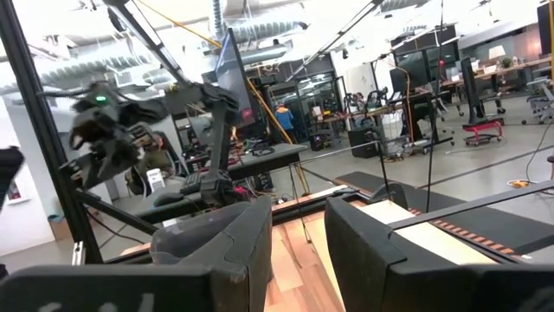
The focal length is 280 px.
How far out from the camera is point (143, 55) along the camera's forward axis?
159.19 inches

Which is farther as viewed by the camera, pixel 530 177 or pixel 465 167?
pixel 465 167

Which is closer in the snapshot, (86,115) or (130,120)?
(86,115)

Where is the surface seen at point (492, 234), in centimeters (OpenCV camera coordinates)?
(147.1, 52.2, 189.1)

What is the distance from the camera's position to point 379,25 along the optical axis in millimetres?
4728

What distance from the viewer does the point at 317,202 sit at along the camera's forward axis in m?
0.83

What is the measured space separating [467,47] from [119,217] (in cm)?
571.4

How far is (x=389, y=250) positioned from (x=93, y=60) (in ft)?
15.61

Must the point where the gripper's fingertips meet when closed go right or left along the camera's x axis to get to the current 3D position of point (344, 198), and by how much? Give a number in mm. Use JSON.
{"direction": "right", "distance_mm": 189}

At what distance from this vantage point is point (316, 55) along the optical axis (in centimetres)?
498.8

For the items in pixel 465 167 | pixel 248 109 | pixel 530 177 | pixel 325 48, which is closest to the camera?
pixel 248 109

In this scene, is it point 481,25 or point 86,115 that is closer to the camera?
point 86,115

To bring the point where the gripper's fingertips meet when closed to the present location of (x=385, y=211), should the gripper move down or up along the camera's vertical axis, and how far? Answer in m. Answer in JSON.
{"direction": "down", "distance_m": 0.093}

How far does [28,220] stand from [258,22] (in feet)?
14.94

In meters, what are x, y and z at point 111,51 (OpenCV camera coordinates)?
(-2.294, -1.475, 3.881)

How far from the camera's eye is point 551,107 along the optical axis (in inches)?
148.24

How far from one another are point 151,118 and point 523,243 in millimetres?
2200

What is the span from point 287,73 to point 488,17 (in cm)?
332.1

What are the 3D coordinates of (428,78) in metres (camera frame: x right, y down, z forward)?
(2.213, -1.142, 4.034)

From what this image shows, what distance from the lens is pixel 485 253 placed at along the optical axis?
14.93 inches

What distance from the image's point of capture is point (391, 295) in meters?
0.06

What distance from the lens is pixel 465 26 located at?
4.61m

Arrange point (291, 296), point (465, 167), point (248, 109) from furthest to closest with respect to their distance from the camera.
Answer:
point (465, 167) > point (248, 109) > point (291, 296)

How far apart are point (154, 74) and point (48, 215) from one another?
2740 millimetres

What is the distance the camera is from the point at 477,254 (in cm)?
37.5

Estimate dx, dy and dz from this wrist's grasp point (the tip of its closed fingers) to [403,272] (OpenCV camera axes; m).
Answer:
(0.015, 0.004, -0.054)

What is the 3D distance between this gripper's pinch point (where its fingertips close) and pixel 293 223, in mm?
678
